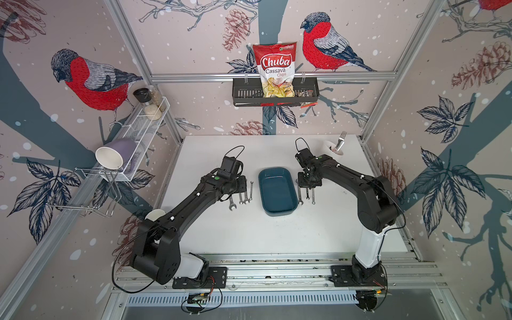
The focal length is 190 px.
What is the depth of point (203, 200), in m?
0.533
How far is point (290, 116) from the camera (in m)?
1.193
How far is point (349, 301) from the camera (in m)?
0.702
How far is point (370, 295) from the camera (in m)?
0.707
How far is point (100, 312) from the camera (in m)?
0.693
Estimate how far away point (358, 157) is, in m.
1.143
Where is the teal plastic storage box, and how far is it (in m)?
(277, 187), 1.003 m
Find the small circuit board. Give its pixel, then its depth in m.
(202, 298), 0.708 m
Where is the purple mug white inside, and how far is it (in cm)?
(124, 152), 61.7 cm
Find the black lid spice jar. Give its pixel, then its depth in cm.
(153, 112), 84.5 cm
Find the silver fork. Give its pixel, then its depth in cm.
(341, 139), 105.2 cm
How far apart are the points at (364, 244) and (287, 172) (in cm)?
47.1
